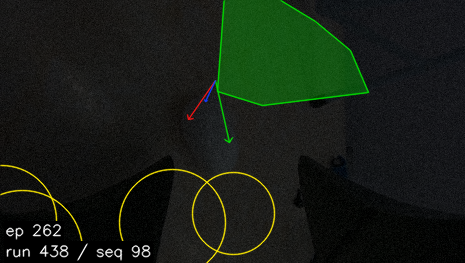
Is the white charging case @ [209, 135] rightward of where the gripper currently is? No.
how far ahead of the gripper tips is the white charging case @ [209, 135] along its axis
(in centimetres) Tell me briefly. 2.1 cm from the fingertips.
